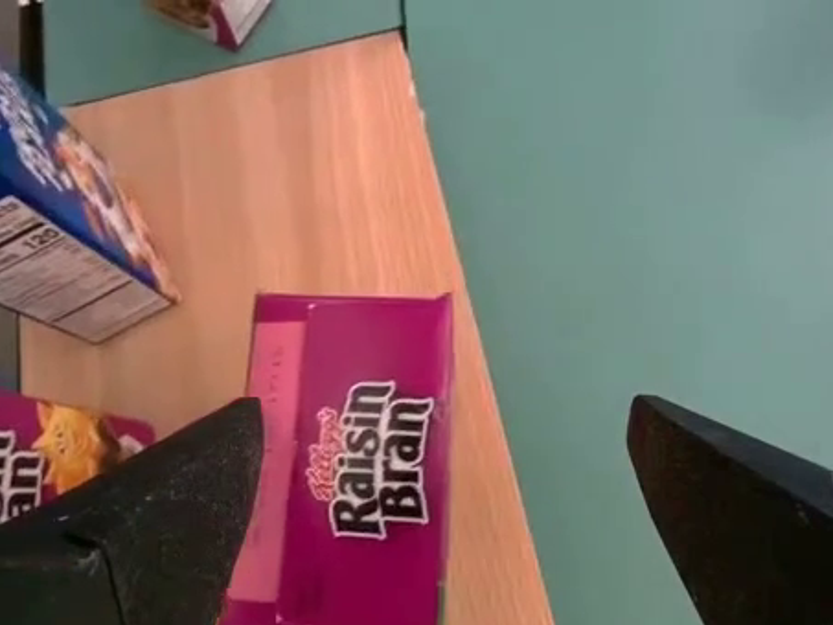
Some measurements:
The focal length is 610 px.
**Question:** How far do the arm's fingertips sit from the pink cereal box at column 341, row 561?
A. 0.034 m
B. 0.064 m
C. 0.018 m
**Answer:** A.

